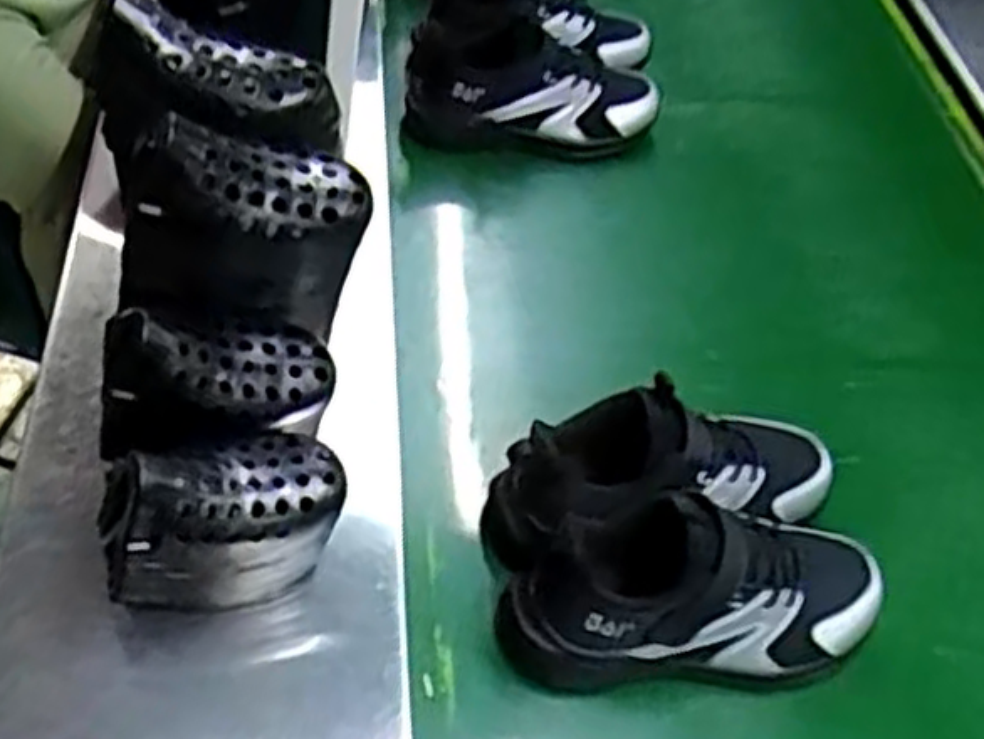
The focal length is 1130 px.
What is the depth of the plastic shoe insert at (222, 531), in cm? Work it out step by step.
Edges: (97, 518), (339, 516)
Physical span across the view: about 13.1 cm
Apparent span = sqrt((339 - 97)^2 + (518 - 516)^2) = 242 px
Distance = focal length * physical span / apparent span = 1130 * 13.1 / 242 = 61.2 cm
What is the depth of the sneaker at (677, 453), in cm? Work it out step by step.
Edges: (479, 521), (832, 461)
Physical span across the view: about 21.9 cm
Apparent span = sqrt((832 - 479)^2 + (521 - 461)^2) = 358 px
Distance = focal length * physical span / apparent span = 1130 * 21.9 / 358 = 69.1 cm
